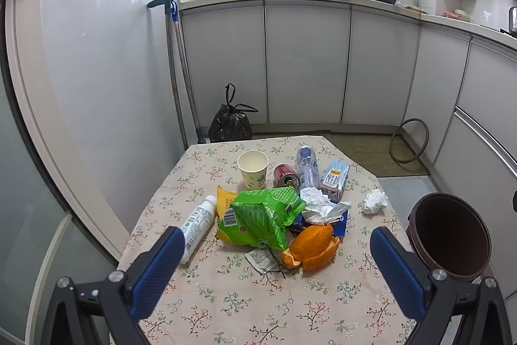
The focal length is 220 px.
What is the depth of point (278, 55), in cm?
93.8
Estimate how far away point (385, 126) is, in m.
1.176
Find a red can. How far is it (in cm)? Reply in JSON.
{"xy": [286, 175], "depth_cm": 47.3}
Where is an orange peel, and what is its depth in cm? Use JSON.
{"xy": [313, 248], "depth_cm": 36.6}
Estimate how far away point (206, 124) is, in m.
1.174
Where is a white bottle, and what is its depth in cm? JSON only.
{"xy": [198, 225], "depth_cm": 41.0}
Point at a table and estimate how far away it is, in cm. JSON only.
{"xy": [272, 335], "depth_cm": 27.6}
